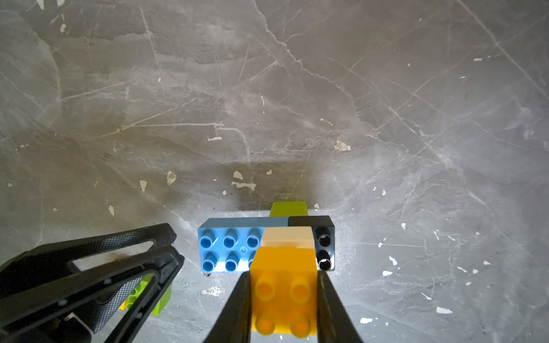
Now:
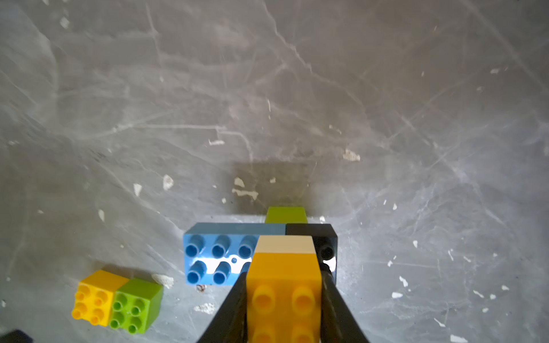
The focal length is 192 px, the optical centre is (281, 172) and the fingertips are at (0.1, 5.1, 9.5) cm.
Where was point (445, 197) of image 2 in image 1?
[430, 181]
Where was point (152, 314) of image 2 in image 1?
[164, 298]
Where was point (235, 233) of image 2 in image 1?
[243, 226]
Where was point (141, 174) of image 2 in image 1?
[145, 171]
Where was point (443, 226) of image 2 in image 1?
[430, 208]
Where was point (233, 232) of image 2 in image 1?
[241, 225]
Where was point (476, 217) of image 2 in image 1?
[460, 199]
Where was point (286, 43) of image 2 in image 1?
[276, 39]
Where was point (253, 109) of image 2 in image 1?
[248, 105]
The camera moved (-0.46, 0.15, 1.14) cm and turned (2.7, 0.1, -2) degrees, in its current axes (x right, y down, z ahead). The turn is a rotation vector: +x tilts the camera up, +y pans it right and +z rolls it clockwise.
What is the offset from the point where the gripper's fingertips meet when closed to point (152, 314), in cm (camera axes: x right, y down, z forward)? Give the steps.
In image 1: (164, 298)
Lens distortion: small
Without the rotation = (164, 298) rotated by (-2.7, -0.1, 2) degrees = (155, 307)
Disparity in y = 307 - 314 = -7 px, too small to triangulate
Depth by eye ≈ 17.9 cm
Right of the camera ≈ -12.1 cm
Down from the camera ≈ 12.4 cm
From the fingertips = (right, down, depth) - fingertips = (-12.1, 12.4, 17.9) - (0.1, 5.1, 9.5) = (-12.2, 7.3, 8.4) cm
Between the fingers? no
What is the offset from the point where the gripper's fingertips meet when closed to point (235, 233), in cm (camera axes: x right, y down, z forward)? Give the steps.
In image 1: (243, 226)
Lens distortion: small
Without the rotation = (243, 226) rotated by (-2.7, -0.1, 2) degrees = (240, 235)
Disparity in x = 240 - 235 = 5 px, too small to triangulate
Depth by eye ≈ 12.5 cm
Right of the camera ≈ -3.0 cm
Down from the camera ≈ 3.7 cm
From the fingertips = (right, down, depth) - fingertips = (-3.0, 3.7, 12.5) - (0.1, 5.1, 9.5) = (-3.1, -1.4, 3.0) cm
Between the fingers? no
